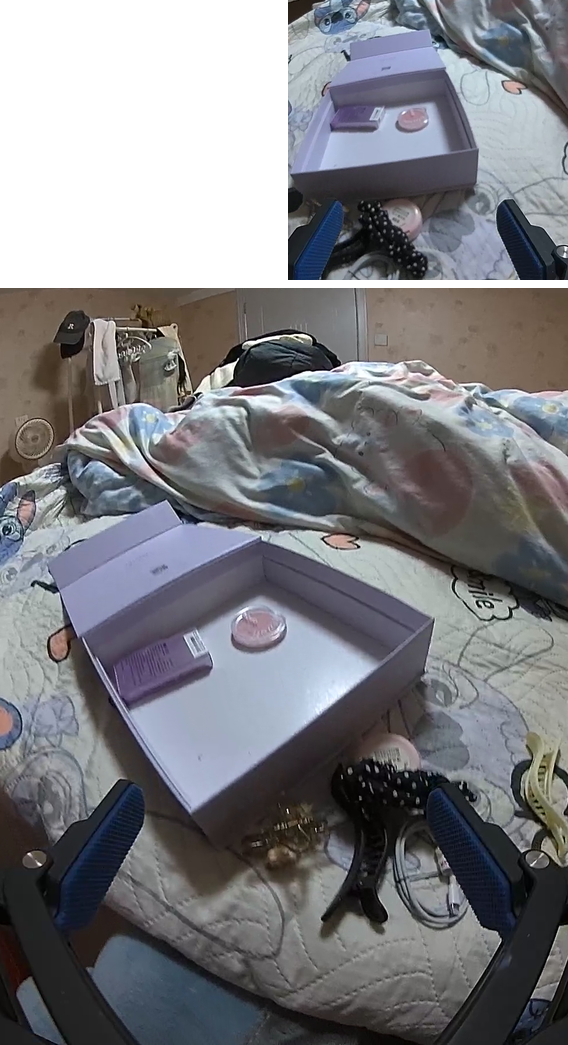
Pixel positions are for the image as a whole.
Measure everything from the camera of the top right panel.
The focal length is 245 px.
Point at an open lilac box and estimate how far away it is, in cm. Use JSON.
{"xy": [385, 171], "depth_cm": 26.2}
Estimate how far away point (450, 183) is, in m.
0.282
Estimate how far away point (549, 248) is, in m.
0.074
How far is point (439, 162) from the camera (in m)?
0.261
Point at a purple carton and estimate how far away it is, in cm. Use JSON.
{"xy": [356, 118], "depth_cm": 40.6}
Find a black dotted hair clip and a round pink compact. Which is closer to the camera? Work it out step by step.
Black dotted hair clip: pixel (393, 239), depth ≈ 22.1 cm
Round pink compact: pixel (412, 120), depth ≈ 39.3 cm
Comparison: 22.1 < 39.3
Closer: black dotted hair clip
